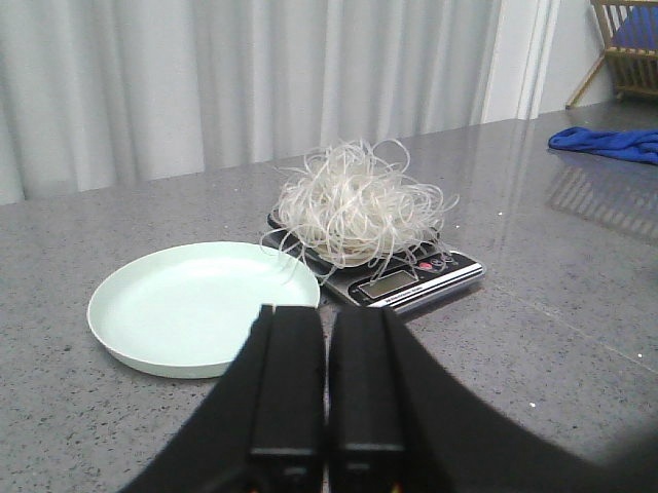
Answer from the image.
Q: Tell me the distance from the viewpoint to point 329,372. I need it in centimetres. Roughly is fine. Just the number.
A: 10
Q: What distance separates point 547,331 from the camera? I need it in centimetres. Roughly is fine. Just the number.
A: 42
Q: Determine the distance from point 499,20 to point 329,372. I need it in centimetres. Roughly is fine. Just the number.
A: 112
Q: farther from camera: point 479,97 than point 167,345? (Y/N)
A: Y.
Q: How far from the camera would you say point 285,227 is? I need it in centimetres. Roughly is fine. Just the number.
A: 49
Q: please estimate depth for point 499,20
I need it in centimetres. Roughly is fine. Just the number.
A: 106
Q: Please estimate how far point 479,97 lies from point 285,227. I need it in centimetres. Roughly is fine. Just the number.
A: 78
Q: what depth is point 436,354 at
I need it in centimetres. Roughly is fine. Just the number.
A: 39
